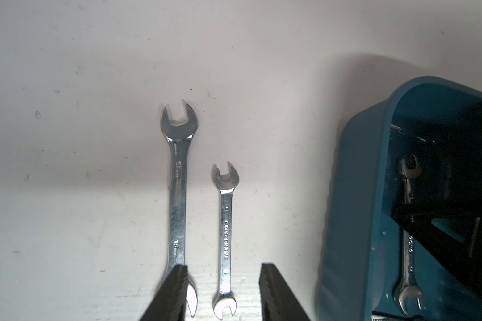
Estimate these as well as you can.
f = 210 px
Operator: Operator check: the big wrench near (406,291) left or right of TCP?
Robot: Right.
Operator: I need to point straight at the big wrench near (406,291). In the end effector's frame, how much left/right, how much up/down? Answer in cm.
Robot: Right by 18.2 cm, then down by 12.1 cm.
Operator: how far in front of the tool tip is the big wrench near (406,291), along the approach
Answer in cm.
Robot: 6.5 cm.
